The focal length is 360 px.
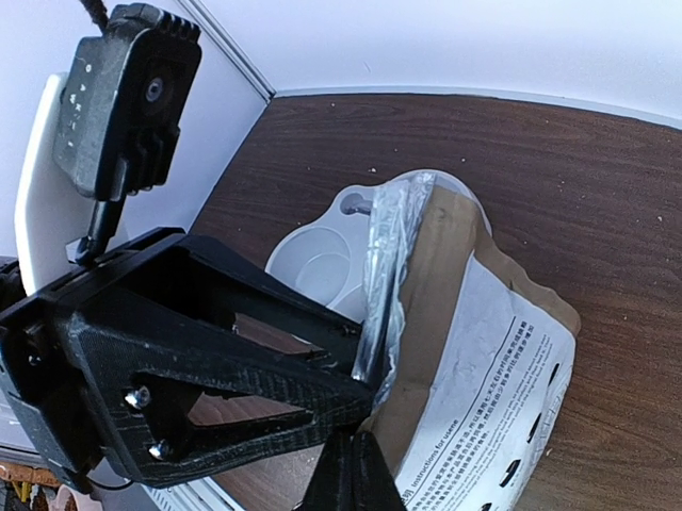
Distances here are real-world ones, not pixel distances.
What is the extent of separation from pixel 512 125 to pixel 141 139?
20.12 inches

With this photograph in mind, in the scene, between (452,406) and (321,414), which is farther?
(452,406)

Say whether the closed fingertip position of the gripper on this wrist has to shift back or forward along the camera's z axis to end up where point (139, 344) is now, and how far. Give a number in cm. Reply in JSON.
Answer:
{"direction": "back", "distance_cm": 1.8}

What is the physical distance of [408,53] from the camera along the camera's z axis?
1.775ft

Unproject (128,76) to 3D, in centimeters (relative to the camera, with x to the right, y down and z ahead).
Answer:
(-5.2, -4.3, 6.9)

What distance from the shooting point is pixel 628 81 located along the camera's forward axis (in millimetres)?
360

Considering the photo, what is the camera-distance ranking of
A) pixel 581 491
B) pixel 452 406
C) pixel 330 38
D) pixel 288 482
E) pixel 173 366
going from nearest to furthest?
pixel 173 366, pixel 452 406, pixel 581 491, pixel 288 482, pixel 330 38

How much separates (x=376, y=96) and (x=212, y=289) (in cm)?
59.5

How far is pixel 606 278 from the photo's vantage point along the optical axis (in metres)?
0.329

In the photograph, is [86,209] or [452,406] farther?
[452,406]

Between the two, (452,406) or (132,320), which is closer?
(132,320)

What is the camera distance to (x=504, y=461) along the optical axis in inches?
5.58

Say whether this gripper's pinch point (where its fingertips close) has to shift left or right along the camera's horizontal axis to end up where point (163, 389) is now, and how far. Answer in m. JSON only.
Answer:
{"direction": "left", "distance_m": 0.053}

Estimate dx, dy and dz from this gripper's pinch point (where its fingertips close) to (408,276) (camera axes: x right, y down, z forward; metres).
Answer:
(0.017, -0.048, 0.016)

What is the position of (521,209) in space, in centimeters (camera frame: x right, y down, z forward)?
(21.7, -5.5, 41.1)

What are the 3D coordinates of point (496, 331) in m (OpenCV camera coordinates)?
(0.059, 0.031, 0.133)

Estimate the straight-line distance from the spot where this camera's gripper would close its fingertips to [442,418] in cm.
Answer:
4.9

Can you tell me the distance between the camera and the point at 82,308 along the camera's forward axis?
74 millimetres

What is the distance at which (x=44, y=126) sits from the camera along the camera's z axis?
0.229 feet

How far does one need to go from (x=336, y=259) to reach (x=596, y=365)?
348mm

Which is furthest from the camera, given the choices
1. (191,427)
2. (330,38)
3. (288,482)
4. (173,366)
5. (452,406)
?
(330,38)

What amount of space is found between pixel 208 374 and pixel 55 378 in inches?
1.94

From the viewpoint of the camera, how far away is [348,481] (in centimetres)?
6.7

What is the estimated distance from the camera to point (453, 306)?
11.7 cm

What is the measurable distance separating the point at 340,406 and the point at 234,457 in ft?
0.124

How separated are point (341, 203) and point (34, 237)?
1.344ft

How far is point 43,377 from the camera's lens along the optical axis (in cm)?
7.1
